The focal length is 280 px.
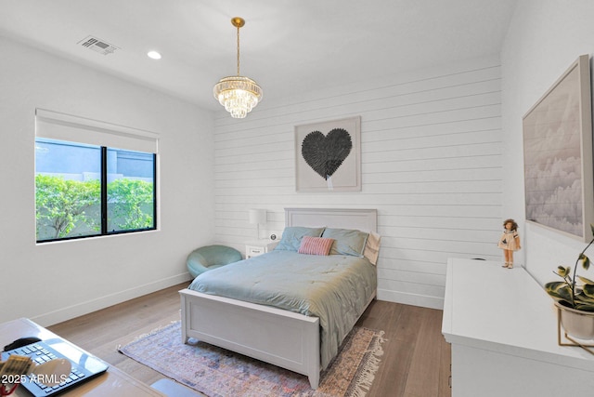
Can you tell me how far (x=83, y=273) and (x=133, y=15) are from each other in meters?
2.80

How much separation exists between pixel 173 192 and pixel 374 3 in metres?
3.59

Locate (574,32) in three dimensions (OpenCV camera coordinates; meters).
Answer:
(1.24, -0.74, 1.26)

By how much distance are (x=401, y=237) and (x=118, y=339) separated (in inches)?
127

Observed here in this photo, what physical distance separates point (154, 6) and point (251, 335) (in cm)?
274

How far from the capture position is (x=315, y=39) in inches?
109

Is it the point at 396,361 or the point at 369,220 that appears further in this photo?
the point at 369,220

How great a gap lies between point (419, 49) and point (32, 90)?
13.2 feet

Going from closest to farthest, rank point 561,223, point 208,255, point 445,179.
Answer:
point 561,223 < point 445,179 < point 208,255

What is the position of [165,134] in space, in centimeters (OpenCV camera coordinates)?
(-196, -96, 421)

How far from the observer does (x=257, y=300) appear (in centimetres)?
225

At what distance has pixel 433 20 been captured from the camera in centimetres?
249

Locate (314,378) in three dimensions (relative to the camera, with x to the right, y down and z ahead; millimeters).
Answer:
(121, 1273, 1992)

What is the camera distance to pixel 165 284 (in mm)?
4195

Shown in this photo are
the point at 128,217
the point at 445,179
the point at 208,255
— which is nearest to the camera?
the point at 445,179

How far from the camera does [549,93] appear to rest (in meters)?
1.44

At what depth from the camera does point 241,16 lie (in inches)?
94.2

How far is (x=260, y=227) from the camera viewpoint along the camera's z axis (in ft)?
15.0

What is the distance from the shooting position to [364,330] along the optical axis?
2.83 metres

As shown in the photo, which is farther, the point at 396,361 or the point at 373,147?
the point at 373,147

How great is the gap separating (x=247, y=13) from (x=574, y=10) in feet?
6.93

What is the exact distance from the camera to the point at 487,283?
1.70m

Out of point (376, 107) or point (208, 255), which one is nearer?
point (376, 107)
